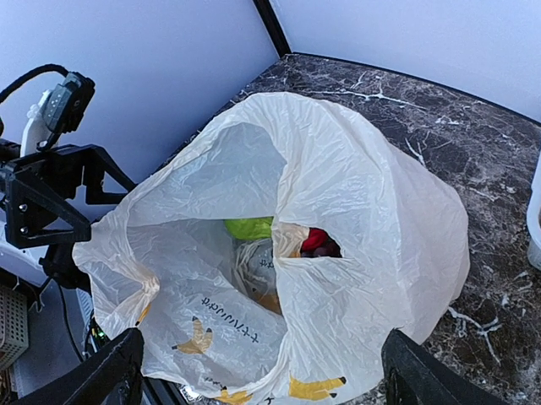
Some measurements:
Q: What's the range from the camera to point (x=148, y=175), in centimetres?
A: 72.1 centimetres
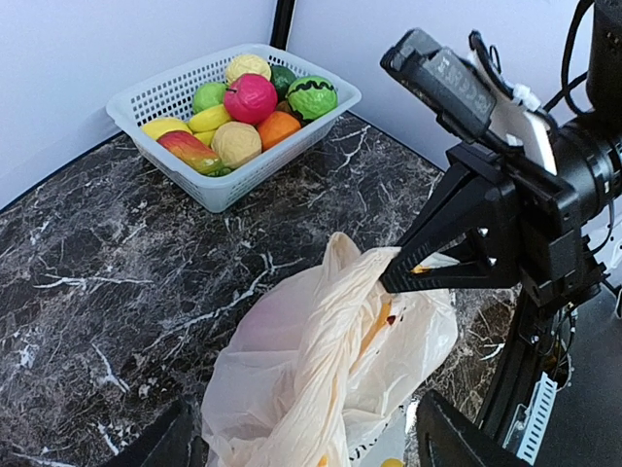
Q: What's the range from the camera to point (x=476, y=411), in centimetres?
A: 34.3 centimetres
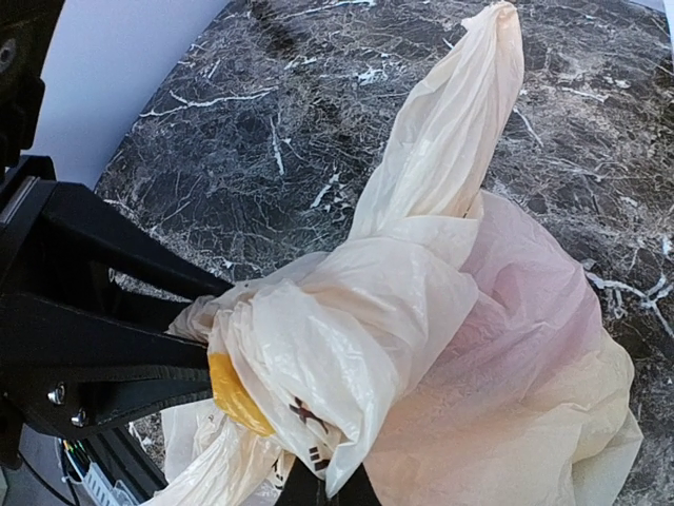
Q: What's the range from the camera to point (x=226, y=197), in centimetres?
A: 36.5 centimetres
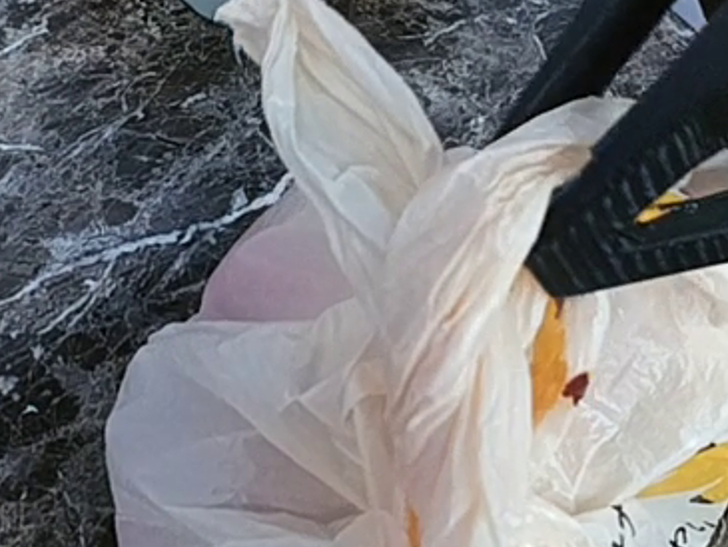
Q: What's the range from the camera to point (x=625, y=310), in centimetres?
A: 13.2 centimetres
